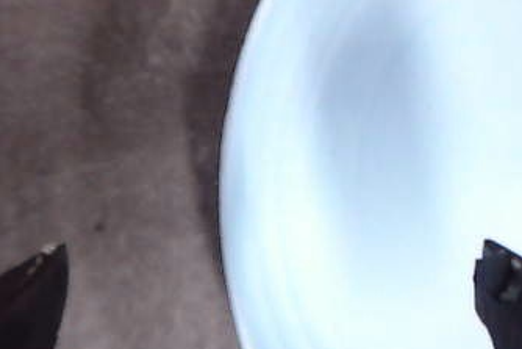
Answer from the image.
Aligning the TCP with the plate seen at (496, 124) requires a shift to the right.
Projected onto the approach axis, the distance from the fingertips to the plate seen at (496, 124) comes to 6.5 centimetres.
